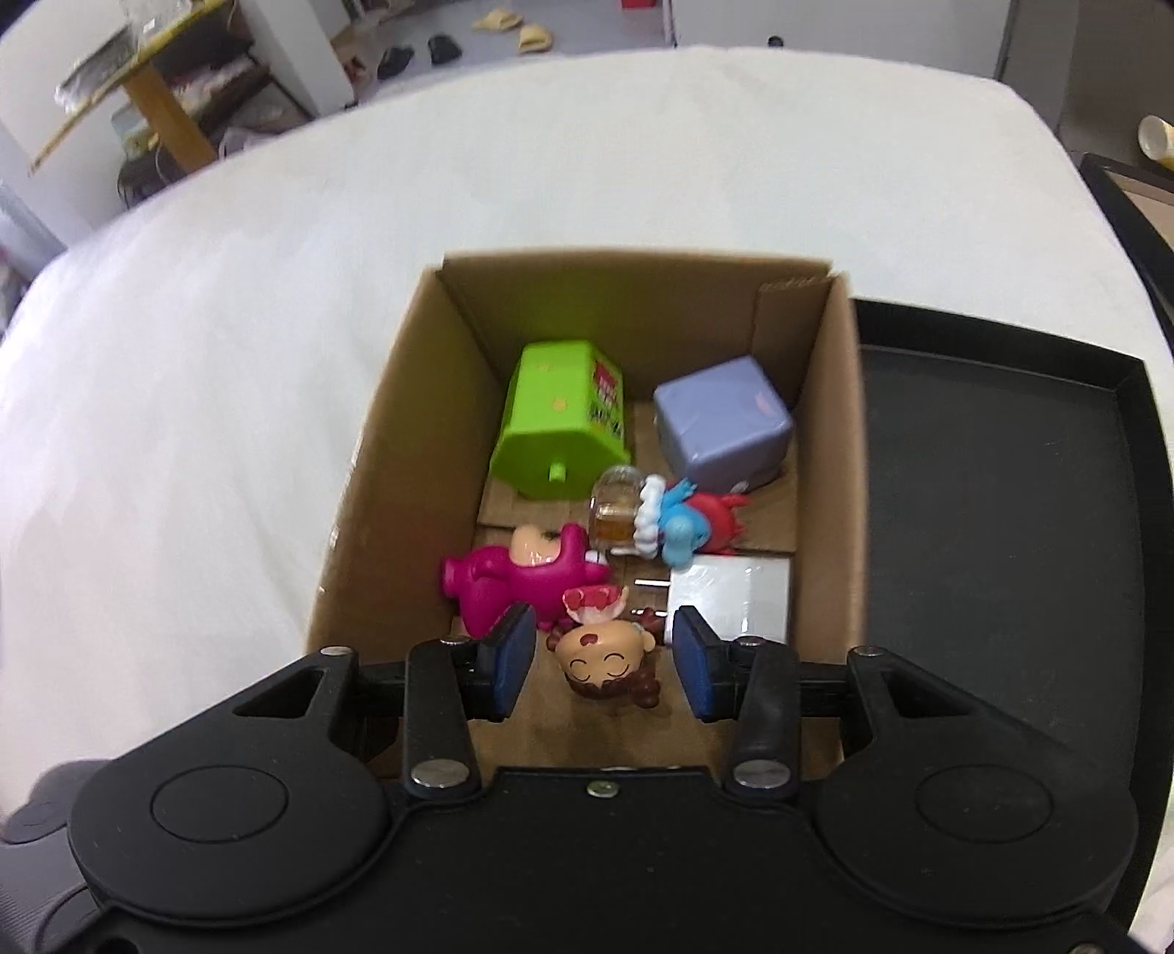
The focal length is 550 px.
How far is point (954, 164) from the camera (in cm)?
30.9
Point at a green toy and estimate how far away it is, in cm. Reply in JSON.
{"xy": [560, 439], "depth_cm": 21.0}
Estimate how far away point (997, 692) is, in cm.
19.2
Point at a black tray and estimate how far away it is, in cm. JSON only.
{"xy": [1021, 548], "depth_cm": 21.1}
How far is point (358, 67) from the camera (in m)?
1.391
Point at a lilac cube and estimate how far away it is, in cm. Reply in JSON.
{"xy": [723, 425], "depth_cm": 20.0}
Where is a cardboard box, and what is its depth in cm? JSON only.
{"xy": [666, 316], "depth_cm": 20.5}
